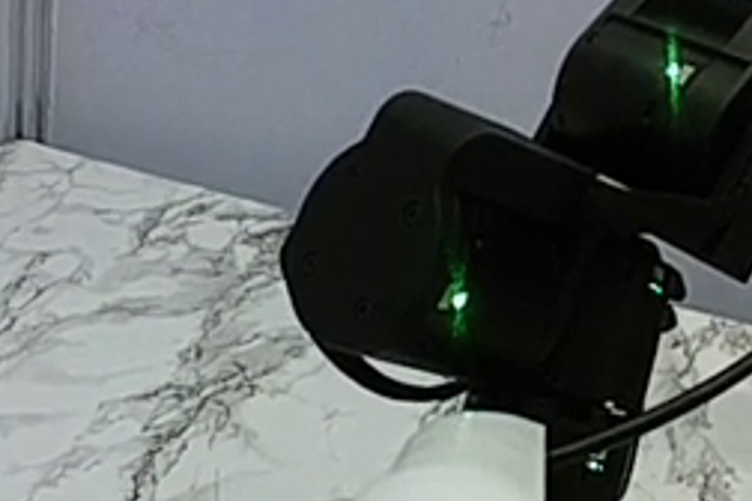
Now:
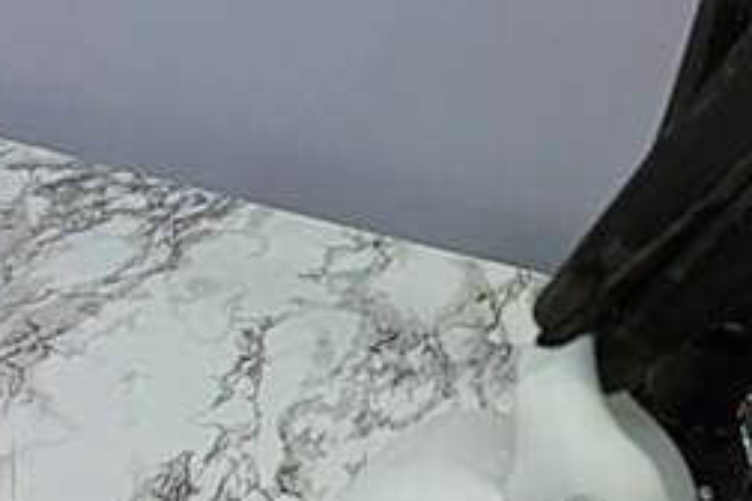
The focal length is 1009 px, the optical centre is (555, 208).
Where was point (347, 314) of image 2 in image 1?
hidden
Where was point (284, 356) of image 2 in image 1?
hidden
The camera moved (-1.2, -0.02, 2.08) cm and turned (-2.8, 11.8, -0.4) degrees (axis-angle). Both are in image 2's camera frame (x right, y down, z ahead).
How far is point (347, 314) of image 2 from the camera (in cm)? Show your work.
In image 1: hidden, so can't triangulate
Depth ≈ 61.1 cm
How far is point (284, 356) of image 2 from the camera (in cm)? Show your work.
In image 1: hidden, so can't triangulate
Depth ≈ 55.1 cm
